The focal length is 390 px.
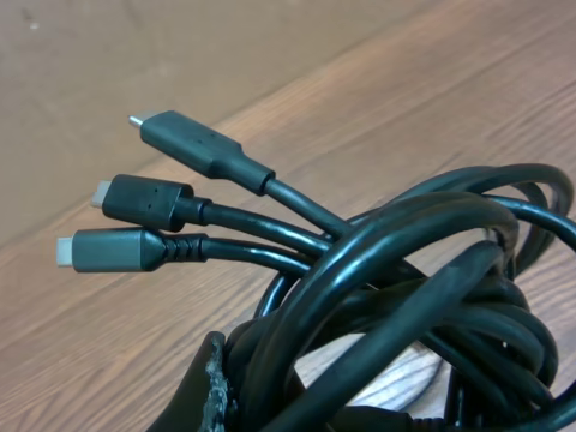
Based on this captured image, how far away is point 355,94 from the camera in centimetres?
54.2

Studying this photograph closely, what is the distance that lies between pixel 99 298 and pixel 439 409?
1.183 feet

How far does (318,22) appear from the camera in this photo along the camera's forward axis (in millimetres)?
549

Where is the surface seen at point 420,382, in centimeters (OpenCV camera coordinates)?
(10.6, 13.4, 32.3)

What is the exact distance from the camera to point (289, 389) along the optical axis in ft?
0.223

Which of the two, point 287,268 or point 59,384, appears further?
point 59,384

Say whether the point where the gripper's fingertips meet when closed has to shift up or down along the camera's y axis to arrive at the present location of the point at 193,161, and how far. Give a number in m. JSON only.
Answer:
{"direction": "up", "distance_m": 0.048}

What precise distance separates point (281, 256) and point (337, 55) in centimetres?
57.3

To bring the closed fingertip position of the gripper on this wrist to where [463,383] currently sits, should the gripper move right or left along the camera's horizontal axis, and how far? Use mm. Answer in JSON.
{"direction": "right", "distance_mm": 51}

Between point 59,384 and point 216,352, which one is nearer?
point 216,352

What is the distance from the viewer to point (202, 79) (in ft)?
1.691

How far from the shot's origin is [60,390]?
0.375m

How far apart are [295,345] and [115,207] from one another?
2.23 inches

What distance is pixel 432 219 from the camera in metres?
0.073

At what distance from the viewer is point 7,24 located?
1.215 ft

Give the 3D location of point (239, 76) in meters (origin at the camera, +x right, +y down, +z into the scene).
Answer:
(-0.069, -0.195, 0.540)

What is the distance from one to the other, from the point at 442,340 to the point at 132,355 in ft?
1.212

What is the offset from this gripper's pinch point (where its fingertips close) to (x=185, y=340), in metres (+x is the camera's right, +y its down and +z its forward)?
(-0.093, 0.090, 0.287)

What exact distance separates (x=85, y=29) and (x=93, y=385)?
37.9 centimetres

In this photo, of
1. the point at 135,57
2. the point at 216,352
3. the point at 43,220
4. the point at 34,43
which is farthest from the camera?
the point at 43,220

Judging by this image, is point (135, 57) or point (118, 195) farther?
point (135, 57)

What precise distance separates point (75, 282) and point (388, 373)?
1.201ft

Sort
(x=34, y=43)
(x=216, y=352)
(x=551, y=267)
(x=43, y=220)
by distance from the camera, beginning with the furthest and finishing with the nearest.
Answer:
(x=43, y=220)
(x=34, y=43)
(x=551, y=267)
(x=216, y=352)

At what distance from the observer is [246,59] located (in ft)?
1.736

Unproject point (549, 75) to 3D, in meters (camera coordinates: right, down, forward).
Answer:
(0.307, -0.167, 0.488)

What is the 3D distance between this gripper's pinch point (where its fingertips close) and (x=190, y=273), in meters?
0.348

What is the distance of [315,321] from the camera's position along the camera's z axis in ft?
0.217
